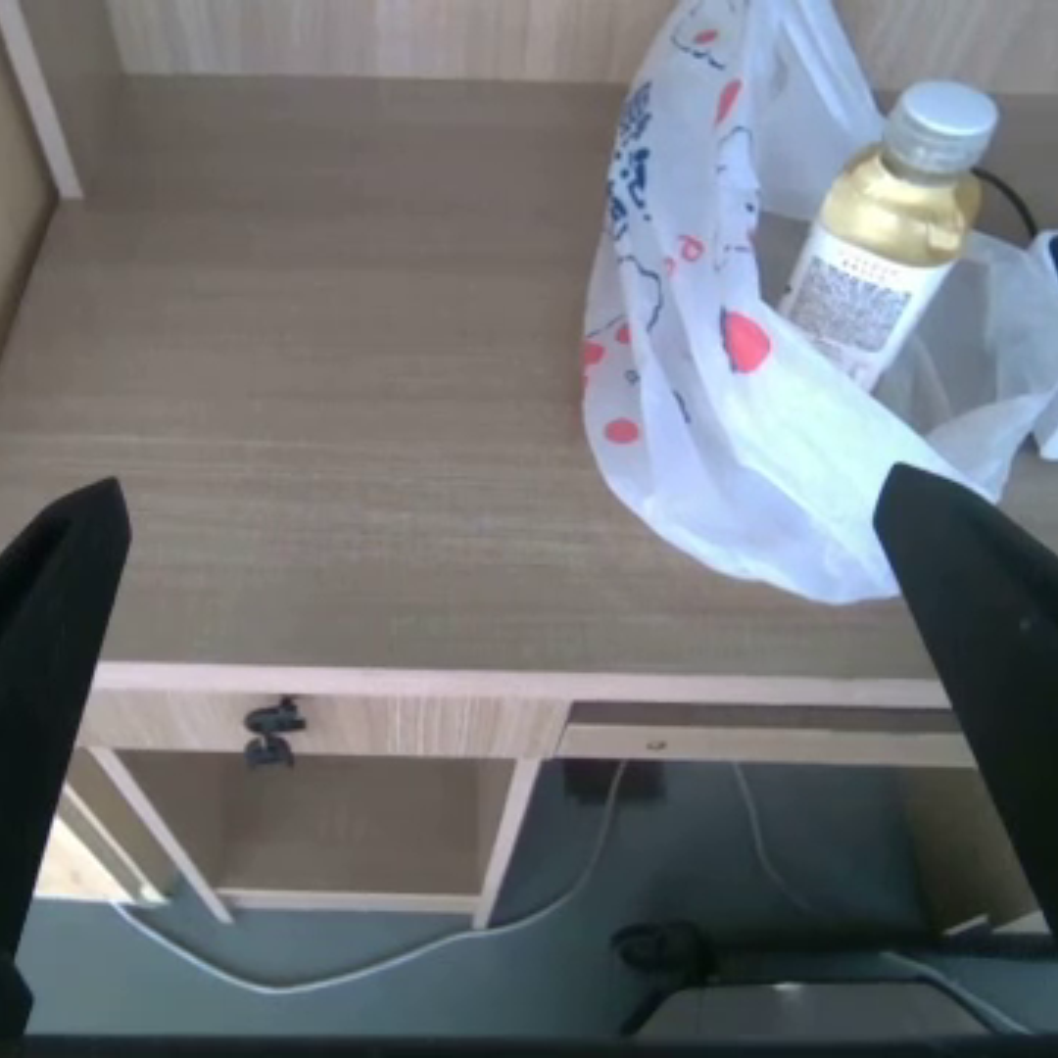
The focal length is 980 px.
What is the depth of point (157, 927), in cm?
106.9
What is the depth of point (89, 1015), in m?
1.03
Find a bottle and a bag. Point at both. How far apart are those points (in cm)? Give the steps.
Bottle: pixel (883, 251), depth ≈ 41.7 cm
Bag: pixel (745, 442), depth ≈ 43.6 cm
Offset in the image plane ≈ 9.7 cm
Depth offset = 43.6 - 41.7 = 1.9 cm
Straight-line distance = √(offset in the image plane² + depth offset²) = √(9.7² + 1.9²) = 9.9 cm
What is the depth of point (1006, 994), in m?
1.03
